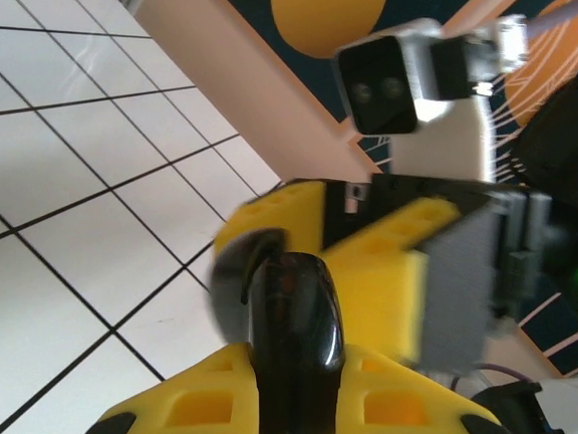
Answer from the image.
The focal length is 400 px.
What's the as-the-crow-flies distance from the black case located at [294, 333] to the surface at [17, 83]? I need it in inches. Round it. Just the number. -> 16
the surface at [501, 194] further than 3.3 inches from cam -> yes
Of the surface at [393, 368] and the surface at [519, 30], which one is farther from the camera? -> surface at [519, 30]
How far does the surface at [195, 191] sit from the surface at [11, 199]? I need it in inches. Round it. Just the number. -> 8
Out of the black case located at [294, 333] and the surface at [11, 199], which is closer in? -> black case located at [294, 333]
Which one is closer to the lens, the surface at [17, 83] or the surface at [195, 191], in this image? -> surface at [17, 83]
